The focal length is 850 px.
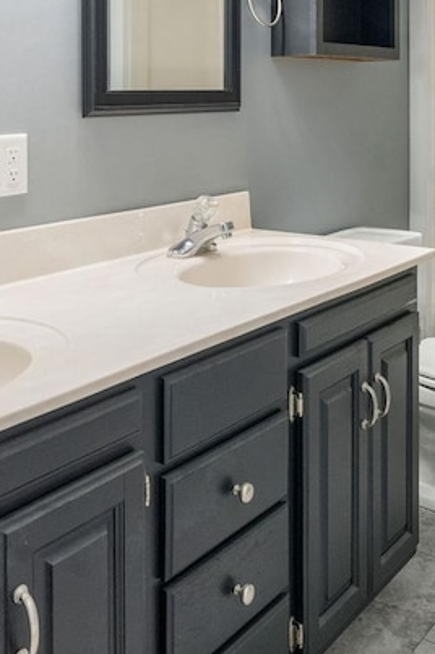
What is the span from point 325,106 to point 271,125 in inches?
12.4

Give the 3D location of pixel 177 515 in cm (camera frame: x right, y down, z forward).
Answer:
(-6, 28, 139)

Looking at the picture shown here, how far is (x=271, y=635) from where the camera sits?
5.55 feet

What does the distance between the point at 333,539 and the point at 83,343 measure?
80cm

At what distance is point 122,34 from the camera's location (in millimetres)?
1852

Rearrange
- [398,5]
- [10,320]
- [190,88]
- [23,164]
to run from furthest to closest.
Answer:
[398,5], [190,88], [23,164], [10,320]

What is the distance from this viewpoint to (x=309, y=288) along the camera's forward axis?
1661mm

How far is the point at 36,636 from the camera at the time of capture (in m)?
1.12

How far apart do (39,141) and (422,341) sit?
4.69 ft

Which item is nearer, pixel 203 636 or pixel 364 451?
pixel 203 636

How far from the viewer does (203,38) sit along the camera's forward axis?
6.86 feet

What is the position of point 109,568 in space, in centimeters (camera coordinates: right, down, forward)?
(-15, 32, 125)

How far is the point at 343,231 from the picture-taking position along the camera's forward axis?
2.82 metres

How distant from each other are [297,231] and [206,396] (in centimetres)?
129

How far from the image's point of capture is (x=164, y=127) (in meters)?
2.04

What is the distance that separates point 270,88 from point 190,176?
44 cm

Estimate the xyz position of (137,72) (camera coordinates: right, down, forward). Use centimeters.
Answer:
(-19, -59, 191)

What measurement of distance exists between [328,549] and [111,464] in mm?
745

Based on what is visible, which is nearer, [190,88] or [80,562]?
[80,562]

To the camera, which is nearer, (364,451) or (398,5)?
(364,451)

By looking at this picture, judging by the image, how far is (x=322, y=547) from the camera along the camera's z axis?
1798mm

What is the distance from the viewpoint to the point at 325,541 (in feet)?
5.94

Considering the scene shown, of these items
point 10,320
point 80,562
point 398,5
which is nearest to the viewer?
point 80,562
